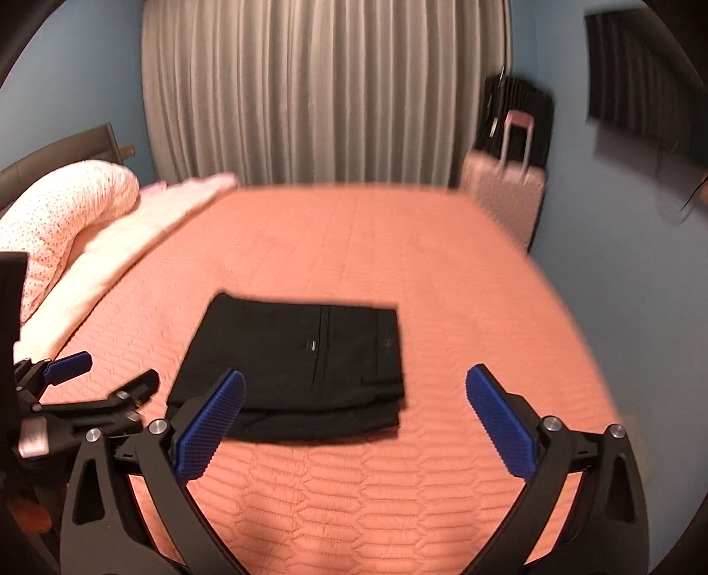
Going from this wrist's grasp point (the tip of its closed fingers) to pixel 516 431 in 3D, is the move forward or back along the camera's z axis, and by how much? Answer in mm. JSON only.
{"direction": "back", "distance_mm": 58}

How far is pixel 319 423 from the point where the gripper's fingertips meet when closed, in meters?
0.224

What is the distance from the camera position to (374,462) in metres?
0.271

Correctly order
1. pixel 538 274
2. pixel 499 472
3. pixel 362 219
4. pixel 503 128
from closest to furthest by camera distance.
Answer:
pixel 499 472
pixel 538 274
pixel 362 219
pixel 503 128

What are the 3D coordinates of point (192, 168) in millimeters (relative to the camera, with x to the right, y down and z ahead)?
(-1140, -836, 1539)

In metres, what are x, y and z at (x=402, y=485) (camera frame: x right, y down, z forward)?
(0.055, 0.225, 0.246)

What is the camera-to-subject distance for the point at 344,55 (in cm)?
109.9

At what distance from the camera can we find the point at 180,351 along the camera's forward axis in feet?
1.296

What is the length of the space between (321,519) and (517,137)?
5.008 ft

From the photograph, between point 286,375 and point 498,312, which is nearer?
point 286,375

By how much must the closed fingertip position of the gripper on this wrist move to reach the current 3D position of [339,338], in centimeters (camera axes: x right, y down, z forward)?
(-2.3, 3.8, 26.8)

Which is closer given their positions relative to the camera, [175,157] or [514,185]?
[514,185]

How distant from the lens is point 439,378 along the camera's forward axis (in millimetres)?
372

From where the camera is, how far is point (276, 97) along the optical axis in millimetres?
1264

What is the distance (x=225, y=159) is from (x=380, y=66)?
44.08 inches

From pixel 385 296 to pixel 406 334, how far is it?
10.7 cm

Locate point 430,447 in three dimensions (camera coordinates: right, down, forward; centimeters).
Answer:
(9.4, 19.7, 28.4)

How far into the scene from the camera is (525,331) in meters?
0.444

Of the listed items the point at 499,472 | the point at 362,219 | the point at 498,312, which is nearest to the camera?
the point at 499,472

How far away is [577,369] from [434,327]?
30.0 centimetres

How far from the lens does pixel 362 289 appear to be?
0.546 metres

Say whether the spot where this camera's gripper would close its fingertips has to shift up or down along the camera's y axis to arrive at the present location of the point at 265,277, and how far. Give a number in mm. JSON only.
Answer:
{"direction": "up", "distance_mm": 57}

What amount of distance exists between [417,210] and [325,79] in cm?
96.9

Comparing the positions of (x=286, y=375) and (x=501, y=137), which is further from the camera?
(x=501, y=137)

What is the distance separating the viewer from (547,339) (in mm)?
422

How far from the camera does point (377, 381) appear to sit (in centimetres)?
33.2

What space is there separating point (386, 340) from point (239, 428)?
0.784 ft
